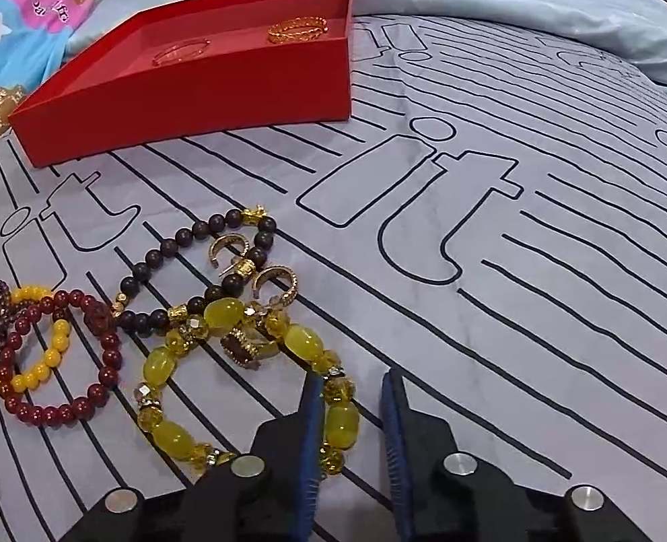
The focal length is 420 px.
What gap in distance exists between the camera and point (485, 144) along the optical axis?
207mm

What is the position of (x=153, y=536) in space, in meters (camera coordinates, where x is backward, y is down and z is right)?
(-0.062, 0.050, -0.035)

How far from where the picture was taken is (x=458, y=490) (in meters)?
0.07

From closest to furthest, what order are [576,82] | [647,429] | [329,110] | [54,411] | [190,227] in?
[647,429] → [54,411] → [190,227] → [329,110] → [576,82]

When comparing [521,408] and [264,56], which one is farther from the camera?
[264,56]

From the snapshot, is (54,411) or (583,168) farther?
(583,168)

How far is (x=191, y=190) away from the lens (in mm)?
201

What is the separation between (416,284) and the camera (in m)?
0.15

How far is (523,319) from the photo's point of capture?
0.448ft

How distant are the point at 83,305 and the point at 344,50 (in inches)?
6.80

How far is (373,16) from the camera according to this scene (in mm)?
374

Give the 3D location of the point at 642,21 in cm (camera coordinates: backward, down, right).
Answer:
(-34.5, -32.1, 38.1)

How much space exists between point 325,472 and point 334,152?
0.15m

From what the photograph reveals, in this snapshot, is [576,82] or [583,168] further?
[576,82]

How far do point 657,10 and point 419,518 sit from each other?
0.84 m

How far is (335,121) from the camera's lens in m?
0.23

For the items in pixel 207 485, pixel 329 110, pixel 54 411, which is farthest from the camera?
pixel 329 110

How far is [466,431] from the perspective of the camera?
0.11 m

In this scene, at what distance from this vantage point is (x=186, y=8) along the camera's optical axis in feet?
1.20

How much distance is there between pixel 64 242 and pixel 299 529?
0.643 ft

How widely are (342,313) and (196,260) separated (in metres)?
0.07

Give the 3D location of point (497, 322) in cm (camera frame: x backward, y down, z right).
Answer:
(-13.7, 1.8, 5.7)

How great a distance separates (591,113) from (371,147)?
0.16 m
